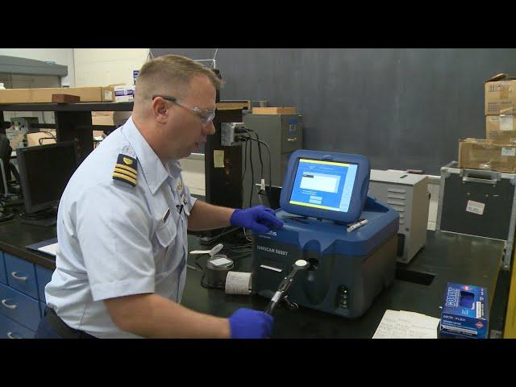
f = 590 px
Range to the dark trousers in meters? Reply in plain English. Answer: Seen from the camera, the dark trousers lies at a depth of 1.87 meters.
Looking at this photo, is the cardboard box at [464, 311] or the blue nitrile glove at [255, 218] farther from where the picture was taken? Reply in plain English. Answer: Of the cardboard box at [464, 311] and the blue nitrile glove at [255, 218], the more remote from the camera is the blue nitrile glove.
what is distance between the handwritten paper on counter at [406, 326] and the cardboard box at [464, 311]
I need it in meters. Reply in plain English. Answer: The cardboard box at [464, 311] lies at a distance from the handwritten paper on counter at [406, 326] of about 0.22 meters.
